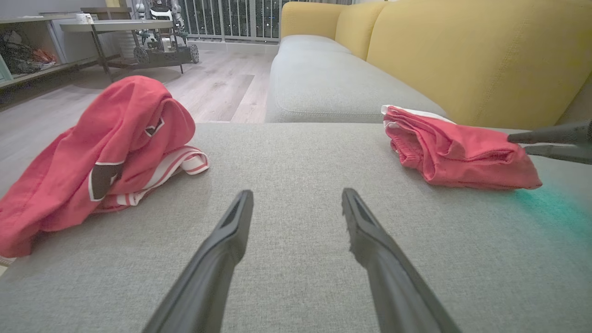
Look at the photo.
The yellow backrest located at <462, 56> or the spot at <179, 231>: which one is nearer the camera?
spot at <179, 231>
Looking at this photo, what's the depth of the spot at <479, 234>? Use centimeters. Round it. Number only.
23
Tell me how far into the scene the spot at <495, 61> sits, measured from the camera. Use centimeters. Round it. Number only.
58
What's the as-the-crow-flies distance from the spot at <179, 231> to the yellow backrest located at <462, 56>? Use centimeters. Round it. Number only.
87
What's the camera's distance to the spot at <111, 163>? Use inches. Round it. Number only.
8
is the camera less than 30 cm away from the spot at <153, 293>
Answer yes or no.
yes
